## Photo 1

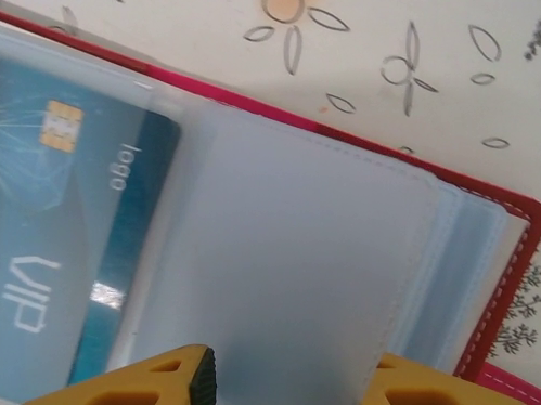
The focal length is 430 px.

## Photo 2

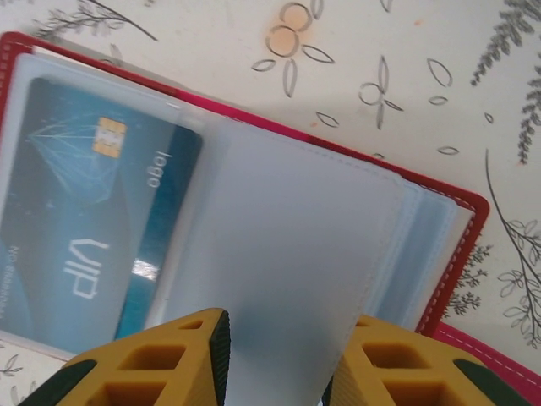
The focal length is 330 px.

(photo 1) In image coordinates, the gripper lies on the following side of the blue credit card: right.
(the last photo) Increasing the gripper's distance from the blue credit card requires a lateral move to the right.
